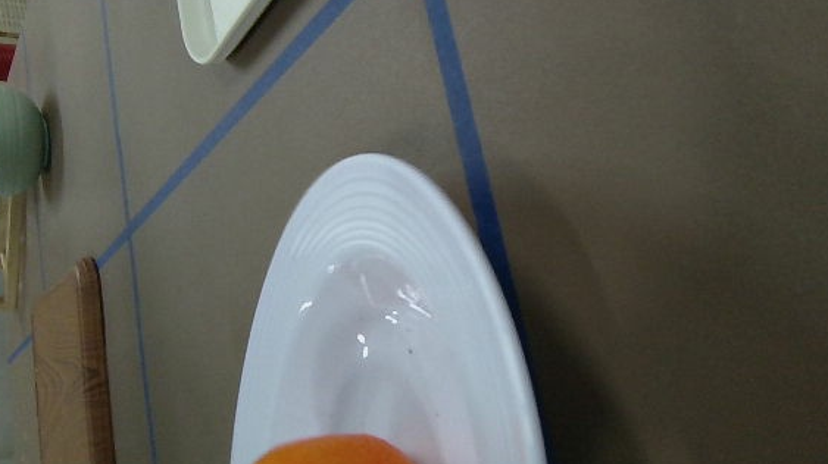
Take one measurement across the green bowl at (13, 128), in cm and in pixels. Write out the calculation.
True size ≈ 11.9 cm
Opposite edges: (14, 88), (14, 194)
Size in pixels = 194 - 88 = 106 px
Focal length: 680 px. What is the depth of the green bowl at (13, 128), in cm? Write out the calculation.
Depth = focal length × true size / size in pixels = 680 × 11.9 / 106 = 76.3 cm
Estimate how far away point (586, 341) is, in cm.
18.4
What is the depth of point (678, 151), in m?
0.162
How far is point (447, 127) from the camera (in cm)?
22.8
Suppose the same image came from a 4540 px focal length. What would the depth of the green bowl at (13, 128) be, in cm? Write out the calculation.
Depth = focal length × true size / size in pixels = 4540 × 11.9 / 106 = 509.7 cm
